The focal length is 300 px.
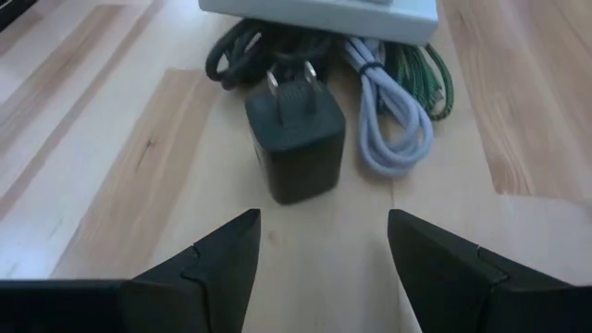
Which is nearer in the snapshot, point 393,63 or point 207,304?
point 207,304

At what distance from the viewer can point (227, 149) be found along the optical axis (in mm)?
148

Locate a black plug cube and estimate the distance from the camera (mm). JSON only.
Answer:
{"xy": [295, 144], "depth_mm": 99}

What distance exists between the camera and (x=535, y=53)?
0.180 metres

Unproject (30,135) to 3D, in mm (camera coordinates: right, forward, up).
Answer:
(-143, 159, 17)

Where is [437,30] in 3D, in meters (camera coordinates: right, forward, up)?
(0.093, 0.197, 0.090)

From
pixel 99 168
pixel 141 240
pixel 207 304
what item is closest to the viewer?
pixel 207 304

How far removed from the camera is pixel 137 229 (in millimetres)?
125

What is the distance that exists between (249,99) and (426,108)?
87 mm

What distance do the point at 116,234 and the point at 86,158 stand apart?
0.049 metres

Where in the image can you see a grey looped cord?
(384, 117)

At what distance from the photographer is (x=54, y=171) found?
144 mm

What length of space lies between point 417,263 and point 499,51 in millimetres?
165

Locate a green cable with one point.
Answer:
(427, 82)

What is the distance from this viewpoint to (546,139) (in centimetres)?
14.3

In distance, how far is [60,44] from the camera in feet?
0.676

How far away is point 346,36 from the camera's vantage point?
0.506ft

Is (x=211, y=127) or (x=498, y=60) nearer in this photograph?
(x=211, y=127)

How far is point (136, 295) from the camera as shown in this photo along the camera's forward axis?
38 mm

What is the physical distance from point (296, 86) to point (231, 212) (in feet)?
0.193
